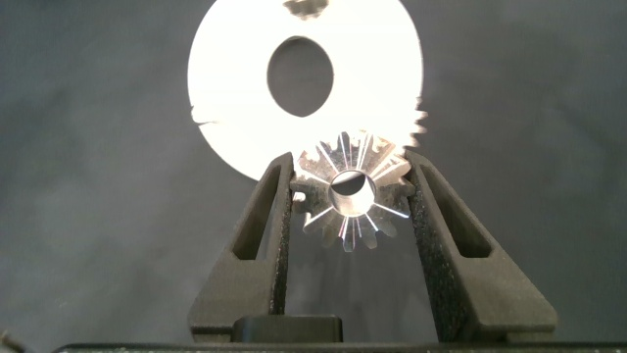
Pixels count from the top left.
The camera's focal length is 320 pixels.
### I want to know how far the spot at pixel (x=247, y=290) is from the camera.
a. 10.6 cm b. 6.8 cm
b.

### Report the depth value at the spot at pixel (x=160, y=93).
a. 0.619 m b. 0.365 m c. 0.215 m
c.

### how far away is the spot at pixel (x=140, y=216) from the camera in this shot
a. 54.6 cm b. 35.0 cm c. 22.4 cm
c.

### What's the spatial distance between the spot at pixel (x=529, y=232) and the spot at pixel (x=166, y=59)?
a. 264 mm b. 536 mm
a.

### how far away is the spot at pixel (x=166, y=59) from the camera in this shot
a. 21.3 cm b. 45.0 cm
a.

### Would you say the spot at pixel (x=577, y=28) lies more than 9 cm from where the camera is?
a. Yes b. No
a.

